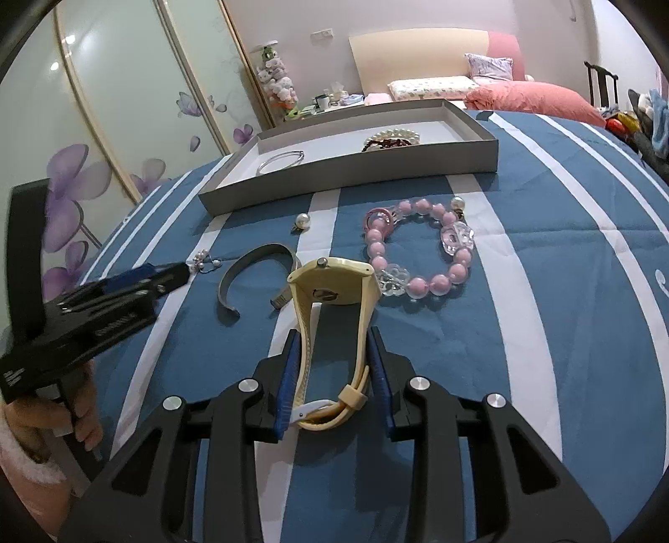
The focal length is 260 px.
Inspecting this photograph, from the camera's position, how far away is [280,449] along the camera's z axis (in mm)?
103

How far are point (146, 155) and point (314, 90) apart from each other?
1562 millimetres

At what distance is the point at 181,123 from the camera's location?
1.072 m

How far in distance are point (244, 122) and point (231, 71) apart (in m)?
0.477

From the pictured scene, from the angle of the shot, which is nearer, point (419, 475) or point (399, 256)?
point (419, 475)

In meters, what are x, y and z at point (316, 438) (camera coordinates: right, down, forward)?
(-0.009, 0.080, 0.104)

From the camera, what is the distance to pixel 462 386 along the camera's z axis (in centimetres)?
10.2

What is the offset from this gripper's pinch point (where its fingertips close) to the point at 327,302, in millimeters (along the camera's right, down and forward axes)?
(-5, -19, 15)

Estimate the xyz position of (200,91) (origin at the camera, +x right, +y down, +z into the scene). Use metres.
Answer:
(-0.814, -1.097, 1.130)

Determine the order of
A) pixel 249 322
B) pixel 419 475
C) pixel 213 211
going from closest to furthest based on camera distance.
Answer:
pixel 419 475
pixel 249 322
pixel 213 211

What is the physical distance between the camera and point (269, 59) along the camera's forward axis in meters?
1.485

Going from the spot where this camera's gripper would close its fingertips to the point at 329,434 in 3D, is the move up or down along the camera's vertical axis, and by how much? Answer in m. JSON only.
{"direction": "down", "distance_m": 0.041}

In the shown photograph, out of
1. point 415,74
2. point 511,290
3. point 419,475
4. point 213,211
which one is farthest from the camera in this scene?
point 415,74

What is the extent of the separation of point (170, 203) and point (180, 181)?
133 millimetres

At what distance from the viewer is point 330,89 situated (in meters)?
1.802

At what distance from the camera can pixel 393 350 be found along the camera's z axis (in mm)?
125

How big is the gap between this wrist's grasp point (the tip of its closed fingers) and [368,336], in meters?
0.026

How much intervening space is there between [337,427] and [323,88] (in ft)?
7.752

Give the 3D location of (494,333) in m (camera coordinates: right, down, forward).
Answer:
(0.083, 0.032, 0.113)

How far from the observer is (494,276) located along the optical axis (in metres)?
0.135

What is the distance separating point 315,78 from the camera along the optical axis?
1.742m

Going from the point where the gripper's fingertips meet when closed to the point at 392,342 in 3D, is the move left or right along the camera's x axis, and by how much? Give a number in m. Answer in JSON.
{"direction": "right", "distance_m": 0.029}

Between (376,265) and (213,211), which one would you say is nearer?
(376,265)

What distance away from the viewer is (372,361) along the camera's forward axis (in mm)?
94

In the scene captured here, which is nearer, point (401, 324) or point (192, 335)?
point (401, 324)

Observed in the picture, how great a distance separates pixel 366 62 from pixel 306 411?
226.9 cm

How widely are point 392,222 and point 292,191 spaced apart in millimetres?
119
